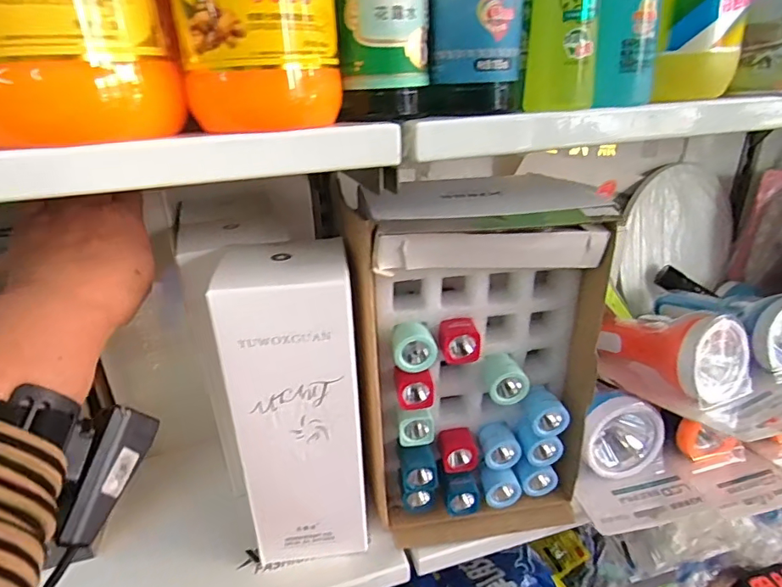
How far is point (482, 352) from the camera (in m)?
0.33
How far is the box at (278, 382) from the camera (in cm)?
35.0
